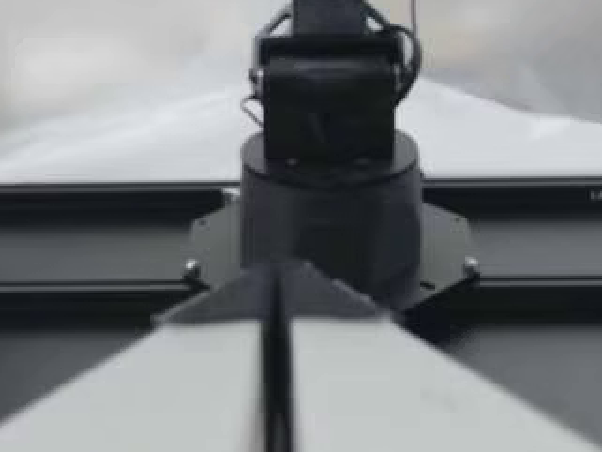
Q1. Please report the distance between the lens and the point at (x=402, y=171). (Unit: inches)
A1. 33.5 in, roughly.

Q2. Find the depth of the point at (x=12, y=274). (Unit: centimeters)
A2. Roughly 92.9 cm.

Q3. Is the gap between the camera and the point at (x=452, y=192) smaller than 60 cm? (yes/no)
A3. No.

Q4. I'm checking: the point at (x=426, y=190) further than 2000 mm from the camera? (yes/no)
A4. No.

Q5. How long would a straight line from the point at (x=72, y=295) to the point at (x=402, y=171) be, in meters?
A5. Close to 0.254 m.

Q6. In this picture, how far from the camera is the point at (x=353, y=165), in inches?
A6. The camera is 33.8 in from the point at (x=353, y=165).

